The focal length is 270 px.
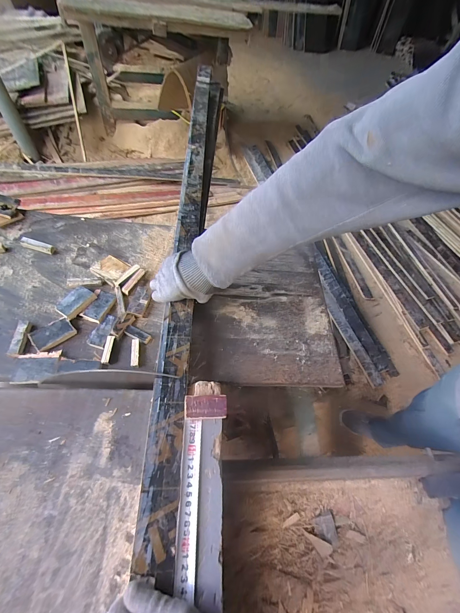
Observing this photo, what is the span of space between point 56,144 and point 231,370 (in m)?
1.863

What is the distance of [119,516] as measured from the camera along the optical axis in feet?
1.213

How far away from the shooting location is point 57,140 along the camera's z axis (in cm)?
159.5

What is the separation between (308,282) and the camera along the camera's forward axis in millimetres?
636

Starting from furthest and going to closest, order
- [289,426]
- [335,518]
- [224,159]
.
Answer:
1. [224,159]
2. [289,426]
3. [335,518]

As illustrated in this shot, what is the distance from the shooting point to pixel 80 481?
0.379m

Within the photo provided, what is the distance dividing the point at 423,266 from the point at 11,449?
7.039ft

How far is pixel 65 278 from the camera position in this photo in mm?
534

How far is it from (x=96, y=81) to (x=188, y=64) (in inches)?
19.88

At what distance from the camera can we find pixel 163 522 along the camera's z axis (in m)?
0.330

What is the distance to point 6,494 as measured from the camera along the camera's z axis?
35.8 cm

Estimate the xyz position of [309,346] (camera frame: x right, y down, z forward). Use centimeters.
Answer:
(16.3, 8.3, 55.0)

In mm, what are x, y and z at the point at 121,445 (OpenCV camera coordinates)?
(-167, 213, 409)

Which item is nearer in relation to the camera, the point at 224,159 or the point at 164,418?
the point at 164,418

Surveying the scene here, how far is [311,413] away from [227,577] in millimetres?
844

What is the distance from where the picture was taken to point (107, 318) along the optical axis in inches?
19.52

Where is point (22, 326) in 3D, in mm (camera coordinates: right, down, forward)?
(-355, 34, 458)

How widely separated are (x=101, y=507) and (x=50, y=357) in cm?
24.0

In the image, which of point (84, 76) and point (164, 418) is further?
point (84, 76)

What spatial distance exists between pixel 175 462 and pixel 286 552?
25.1 centimetres

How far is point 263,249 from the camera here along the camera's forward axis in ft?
1.277

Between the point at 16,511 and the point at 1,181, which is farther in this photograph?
the point at 1,181

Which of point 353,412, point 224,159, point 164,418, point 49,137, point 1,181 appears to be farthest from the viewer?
point 224,159
